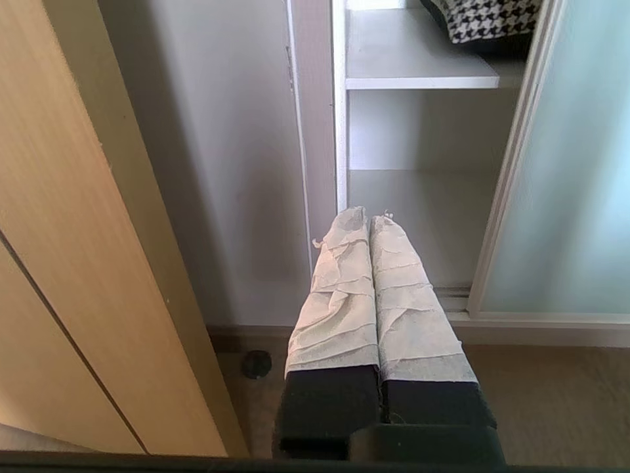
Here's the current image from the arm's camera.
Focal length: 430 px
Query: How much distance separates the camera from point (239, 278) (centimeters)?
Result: Approximately 80.8 cm.
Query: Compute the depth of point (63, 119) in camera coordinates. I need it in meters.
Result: Approximately 0.284 m.
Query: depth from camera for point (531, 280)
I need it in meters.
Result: Approximately 0.798 m.
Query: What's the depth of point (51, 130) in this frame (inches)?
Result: Approximately 11.6 in.
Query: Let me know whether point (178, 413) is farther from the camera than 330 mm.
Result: Yes.
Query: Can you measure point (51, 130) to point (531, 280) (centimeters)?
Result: Approximately 79.5 cm.
